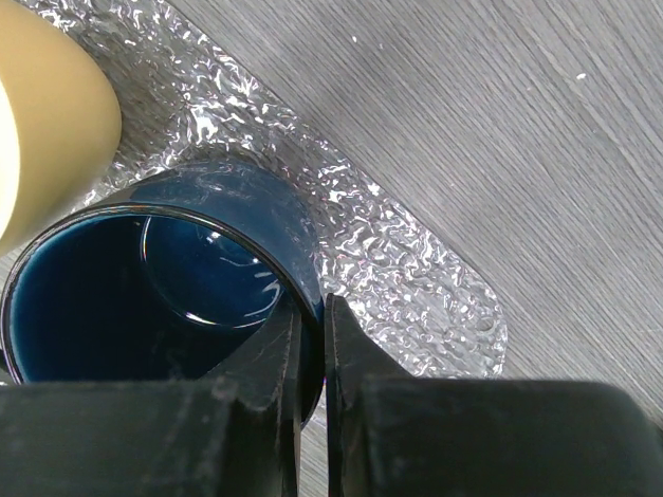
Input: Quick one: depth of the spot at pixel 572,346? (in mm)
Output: 250 millimeters
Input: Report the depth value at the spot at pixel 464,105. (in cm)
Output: 20.5 centimeters
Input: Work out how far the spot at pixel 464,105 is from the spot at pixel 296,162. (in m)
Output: 0.079 meters
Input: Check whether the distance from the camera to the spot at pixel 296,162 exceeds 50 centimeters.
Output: nope
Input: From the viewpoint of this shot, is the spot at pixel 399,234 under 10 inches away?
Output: yep
